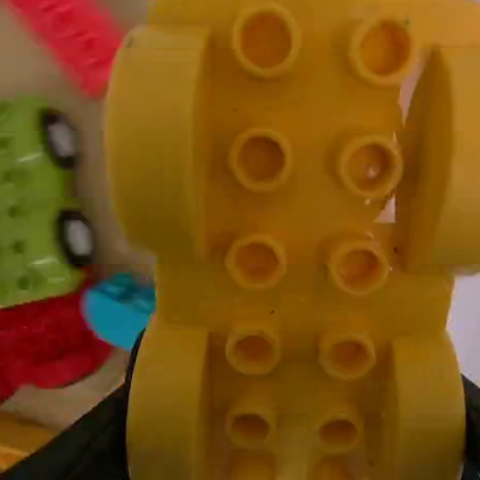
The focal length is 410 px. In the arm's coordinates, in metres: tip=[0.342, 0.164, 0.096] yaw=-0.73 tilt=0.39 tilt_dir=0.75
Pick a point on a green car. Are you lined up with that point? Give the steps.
Green car: pixel (21, 238)
Going straight down, the gripper lands at: (291, 381)
Gap right in the image ≈ -0.112 m
Gap up in the image ≈ 0.028 m
Image right, in the arm's axes = (cos(yaw), sin(yaw)) = (cos(-0.73), sin(-0.73)) = (0.745, -0.667)
Image up, in the arm's axes = (-sin(yaw), cos(yaw)) = (0.667, 0.745)
Move = gap right × image right + gap up × image up = -0.112 × (0.745, -0.667) + 0.028 × (0.667, 0.745) = (-0.065, 0.096) m
Goal = tip + move = (0.342, 0.164) + (-0.065, 0.096) = (0.277, 0.260) m
Length of the move = √((-0.065)² + 0.096²) = 0.116 m
Lined up (within 0.02 m)? 0.116 ≥ 0.02, so no
